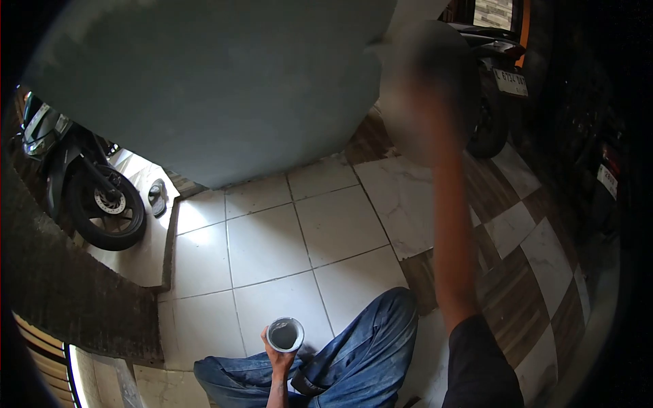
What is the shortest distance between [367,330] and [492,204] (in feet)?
3.010

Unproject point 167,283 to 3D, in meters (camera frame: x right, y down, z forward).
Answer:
(-0.613, 0.320, 0.666)

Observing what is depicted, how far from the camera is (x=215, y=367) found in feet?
1.360

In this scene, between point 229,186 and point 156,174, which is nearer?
point 229,186

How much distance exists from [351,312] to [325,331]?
0.350ft

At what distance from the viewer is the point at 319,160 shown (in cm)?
101.9

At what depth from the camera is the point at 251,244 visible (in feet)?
2.541

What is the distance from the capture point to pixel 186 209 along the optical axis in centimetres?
90.3

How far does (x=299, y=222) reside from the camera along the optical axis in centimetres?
81.6

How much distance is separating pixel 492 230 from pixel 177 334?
1441mm

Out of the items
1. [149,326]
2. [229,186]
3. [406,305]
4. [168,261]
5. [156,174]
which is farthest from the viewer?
[156,174]

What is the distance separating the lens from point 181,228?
841 millimetres

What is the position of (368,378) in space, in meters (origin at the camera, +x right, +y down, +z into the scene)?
(0.125, 0.405, 0.353)

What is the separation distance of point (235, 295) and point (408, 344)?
1.907 ft

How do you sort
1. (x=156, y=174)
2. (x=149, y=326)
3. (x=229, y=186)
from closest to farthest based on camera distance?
(x=149, y=326)
(x=229, y=186)
(x=156, y=174)

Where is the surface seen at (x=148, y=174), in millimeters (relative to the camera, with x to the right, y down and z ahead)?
(-1111, -216, 1061)

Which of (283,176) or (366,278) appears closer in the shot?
(366,278)

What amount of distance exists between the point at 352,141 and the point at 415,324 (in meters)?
0.893

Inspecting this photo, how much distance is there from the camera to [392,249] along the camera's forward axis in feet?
2.362

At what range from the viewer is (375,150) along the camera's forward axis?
1.008m

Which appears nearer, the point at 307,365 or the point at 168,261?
the point at 307,365

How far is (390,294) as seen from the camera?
1.502ft

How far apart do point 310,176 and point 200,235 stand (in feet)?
1.845
